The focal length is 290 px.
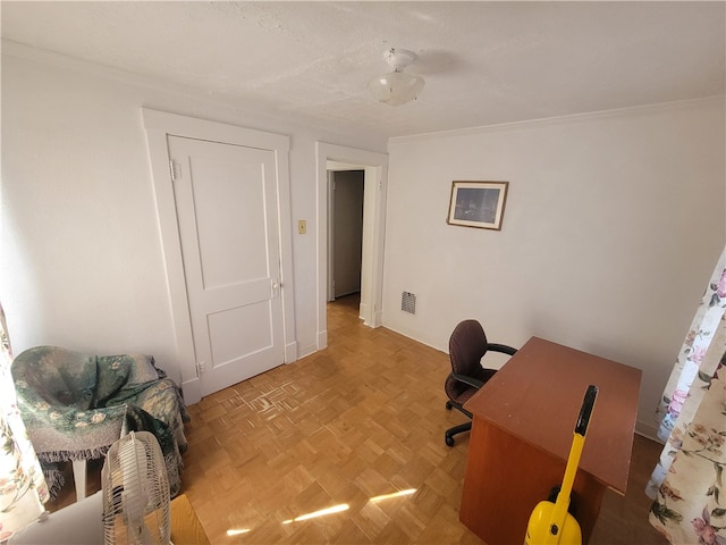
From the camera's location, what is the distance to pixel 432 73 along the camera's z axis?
149cm

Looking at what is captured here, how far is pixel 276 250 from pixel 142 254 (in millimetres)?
977

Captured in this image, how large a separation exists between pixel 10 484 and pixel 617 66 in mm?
3090

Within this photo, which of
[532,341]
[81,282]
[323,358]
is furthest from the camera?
[323,358]

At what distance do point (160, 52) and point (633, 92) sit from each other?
2.56 metres

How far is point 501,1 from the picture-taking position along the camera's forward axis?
93 cm

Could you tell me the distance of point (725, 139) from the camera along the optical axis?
1657 millimetres

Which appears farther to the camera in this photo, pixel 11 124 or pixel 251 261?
pixel 251 261

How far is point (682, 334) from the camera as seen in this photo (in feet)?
6.25

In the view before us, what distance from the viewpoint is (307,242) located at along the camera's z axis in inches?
111

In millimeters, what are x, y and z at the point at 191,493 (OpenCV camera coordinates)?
(-993, 1274, 1647)

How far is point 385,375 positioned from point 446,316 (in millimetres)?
942

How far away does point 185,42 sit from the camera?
1.29m

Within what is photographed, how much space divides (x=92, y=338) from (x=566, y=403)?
109 inches

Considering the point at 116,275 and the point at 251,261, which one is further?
the point at 251,261

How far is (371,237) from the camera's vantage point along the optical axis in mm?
3564

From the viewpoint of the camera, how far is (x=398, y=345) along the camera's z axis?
337 cm

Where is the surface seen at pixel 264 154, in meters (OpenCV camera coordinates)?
(-0.80, -0.96, 2.34)

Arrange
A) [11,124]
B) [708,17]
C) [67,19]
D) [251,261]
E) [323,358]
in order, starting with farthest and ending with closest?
[323,358], [251,261], [11,124], [67,19], [708,17]

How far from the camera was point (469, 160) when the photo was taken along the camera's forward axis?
271 centimetres

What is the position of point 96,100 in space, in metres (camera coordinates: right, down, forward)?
(-1.51, -0.98, 1.62)

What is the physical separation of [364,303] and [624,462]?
3025 mm

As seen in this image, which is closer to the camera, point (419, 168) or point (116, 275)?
point (116, 275)
